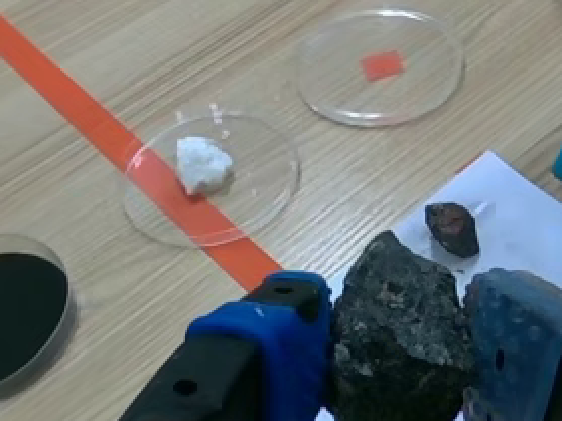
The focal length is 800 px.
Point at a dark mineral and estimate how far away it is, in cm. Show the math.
Pixel: (383, 331)
Endpoints: (333, 310), (462, 393)
Apparent size = √((462 - 333)² + (393 - 310)²) = 153 px
True size ≈ 2.3 cm
Depth = focal length · true size / apparent size = 800 · 2.3 / 153 = 12.0 cm
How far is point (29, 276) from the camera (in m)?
0.374
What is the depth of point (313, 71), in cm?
43.8
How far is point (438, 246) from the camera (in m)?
0.361
